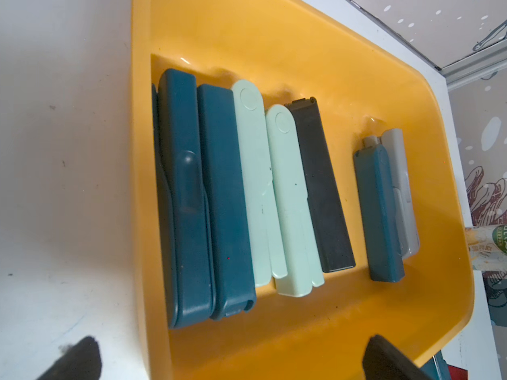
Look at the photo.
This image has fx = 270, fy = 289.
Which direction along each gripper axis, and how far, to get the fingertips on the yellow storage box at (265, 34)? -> Right: 2.5 cm, up: 9.6 cm and forward: 16.5 cm
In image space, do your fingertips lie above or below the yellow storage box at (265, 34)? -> Below
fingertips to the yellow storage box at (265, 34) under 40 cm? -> Yes
